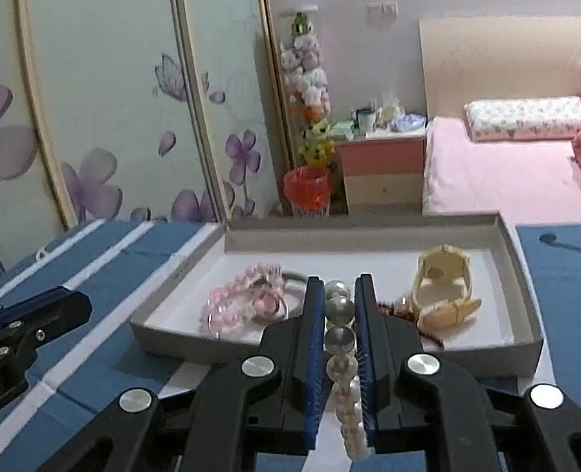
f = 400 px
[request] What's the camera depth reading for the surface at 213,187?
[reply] Approx. 176 centimetres
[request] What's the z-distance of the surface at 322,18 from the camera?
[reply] Approx. 204 centimetres
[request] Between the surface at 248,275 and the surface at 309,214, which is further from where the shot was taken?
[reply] The surface at 309,214
